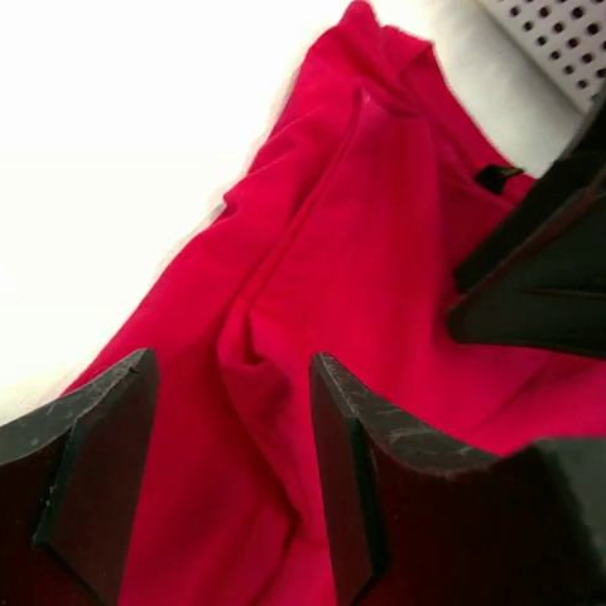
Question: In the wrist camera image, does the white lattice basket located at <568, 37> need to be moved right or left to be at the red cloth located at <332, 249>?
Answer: Left

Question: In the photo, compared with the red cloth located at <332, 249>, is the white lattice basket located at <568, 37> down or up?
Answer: Up

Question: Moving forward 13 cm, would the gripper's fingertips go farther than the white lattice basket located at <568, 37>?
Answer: No

